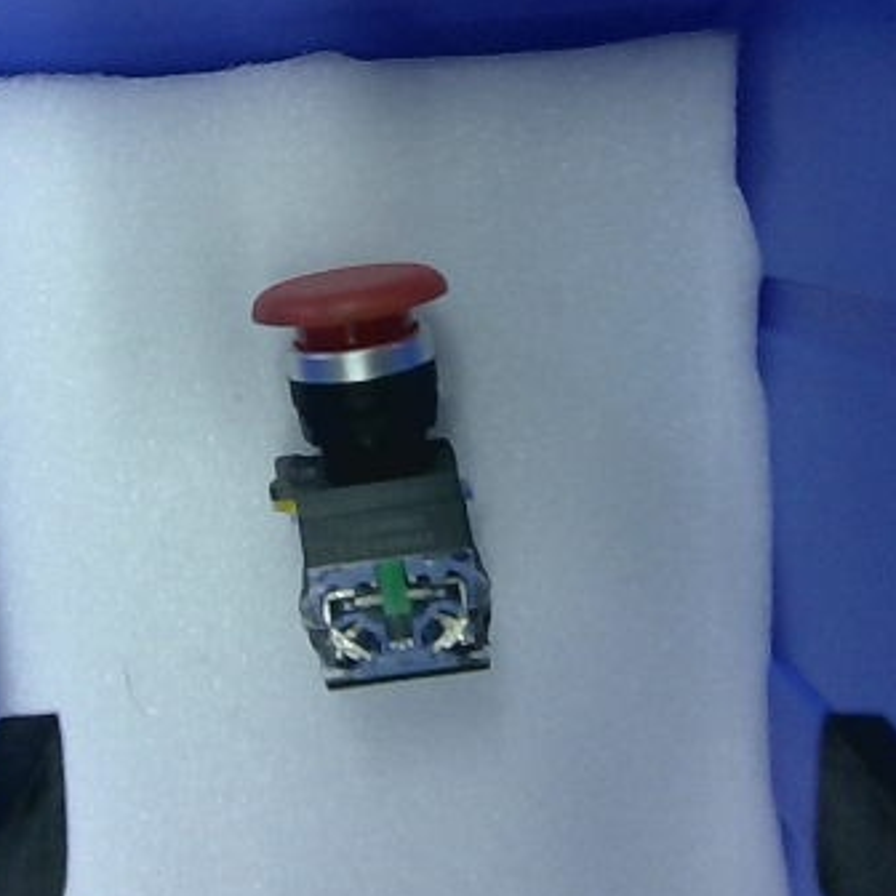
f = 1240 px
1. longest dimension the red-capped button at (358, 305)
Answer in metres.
0.035 metres
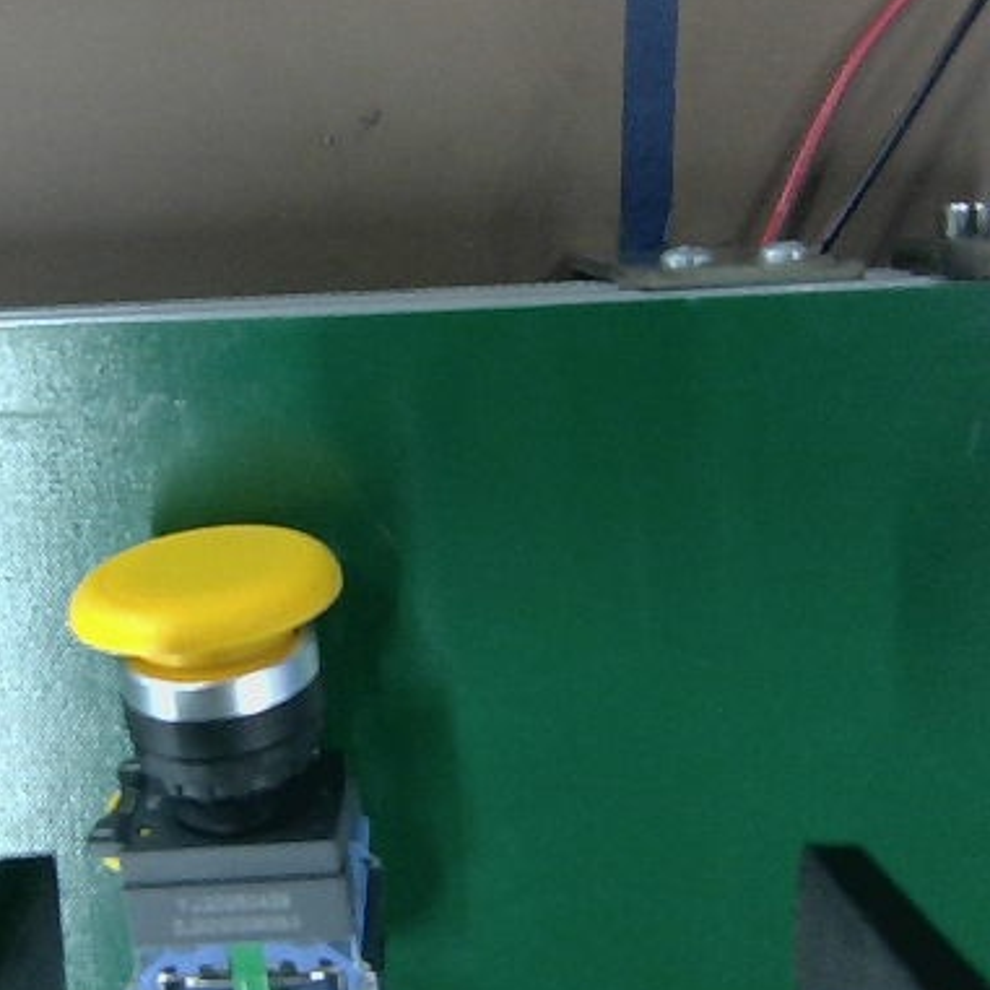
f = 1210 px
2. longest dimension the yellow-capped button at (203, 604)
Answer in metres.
0.038 metres
